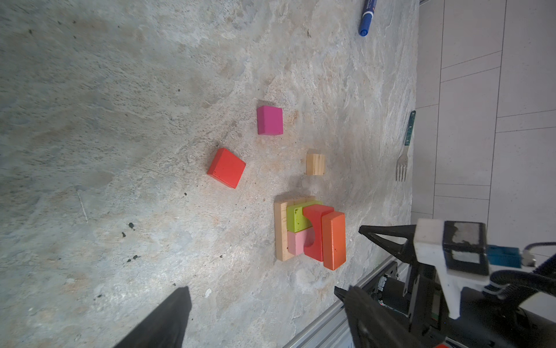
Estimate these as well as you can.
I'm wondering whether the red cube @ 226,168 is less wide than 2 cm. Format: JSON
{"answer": false}

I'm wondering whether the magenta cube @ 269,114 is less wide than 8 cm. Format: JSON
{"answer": true}

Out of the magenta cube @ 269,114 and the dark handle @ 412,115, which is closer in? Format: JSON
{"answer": "magenta cube"}

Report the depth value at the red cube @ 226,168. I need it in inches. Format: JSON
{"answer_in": 7.9}

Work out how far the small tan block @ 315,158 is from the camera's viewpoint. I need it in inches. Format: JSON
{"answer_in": 11.6}

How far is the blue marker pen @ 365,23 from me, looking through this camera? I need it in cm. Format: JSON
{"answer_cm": 36.7}

